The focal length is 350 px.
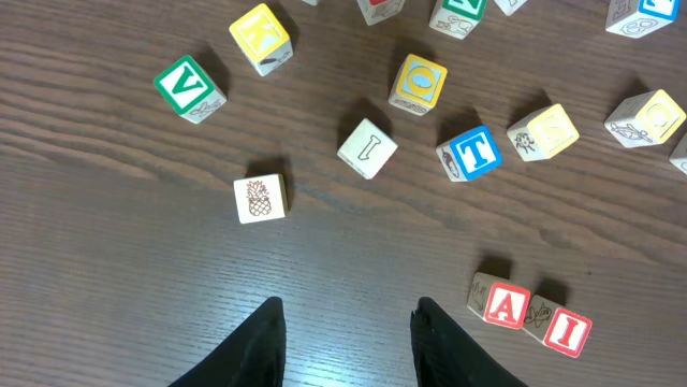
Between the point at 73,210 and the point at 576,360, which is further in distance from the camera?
the point at 576,360

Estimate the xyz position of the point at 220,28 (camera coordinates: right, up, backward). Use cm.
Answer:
(-9.5, 12.4, -26.0)

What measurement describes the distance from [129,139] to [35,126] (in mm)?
67

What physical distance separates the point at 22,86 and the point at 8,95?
0.45 inches

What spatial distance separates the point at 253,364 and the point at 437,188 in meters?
0.224

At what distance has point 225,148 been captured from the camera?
0.860 feet

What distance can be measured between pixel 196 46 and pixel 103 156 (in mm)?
107

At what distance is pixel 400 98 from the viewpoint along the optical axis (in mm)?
247

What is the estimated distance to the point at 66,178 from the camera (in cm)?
25.5

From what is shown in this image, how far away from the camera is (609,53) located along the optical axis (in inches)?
11.08

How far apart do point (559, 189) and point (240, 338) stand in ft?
0.942

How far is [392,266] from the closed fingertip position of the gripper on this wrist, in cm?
18.2

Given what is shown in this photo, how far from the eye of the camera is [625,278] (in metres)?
0.286

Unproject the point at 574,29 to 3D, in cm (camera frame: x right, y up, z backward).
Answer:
(18.5, 13.3, -27.9)

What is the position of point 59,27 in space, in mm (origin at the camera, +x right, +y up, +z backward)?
(-210, 122, -253)

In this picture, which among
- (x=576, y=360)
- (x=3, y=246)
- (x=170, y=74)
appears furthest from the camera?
(x=576, y=360)

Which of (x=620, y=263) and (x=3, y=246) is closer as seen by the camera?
(x=3, y=246)

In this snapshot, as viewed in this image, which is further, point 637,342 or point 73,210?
point 637,342

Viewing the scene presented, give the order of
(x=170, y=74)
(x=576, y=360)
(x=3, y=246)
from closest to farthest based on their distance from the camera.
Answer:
(x=170, y=74) < (x=3, y=246) < (x=576, y=360)

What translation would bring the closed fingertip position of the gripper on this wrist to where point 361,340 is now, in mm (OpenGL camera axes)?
(13, -80, -176)

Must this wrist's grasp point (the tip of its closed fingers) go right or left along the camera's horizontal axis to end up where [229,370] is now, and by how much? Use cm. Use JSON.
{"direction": "left", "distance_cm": 2.0}

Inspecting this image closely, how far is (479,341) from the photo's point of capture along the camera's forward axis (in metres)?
0.278

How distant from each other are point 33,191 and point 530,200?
0.379 m

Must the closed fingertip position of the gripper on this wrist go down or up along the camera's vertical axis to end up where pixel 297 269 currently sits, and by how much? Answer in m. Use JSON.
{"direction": "down", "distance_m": 0.024}

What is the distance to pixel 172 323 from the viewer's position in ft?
0.858

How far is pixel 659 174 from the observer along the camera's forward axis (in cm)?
28.6

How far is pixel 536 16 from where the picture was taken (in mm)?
277
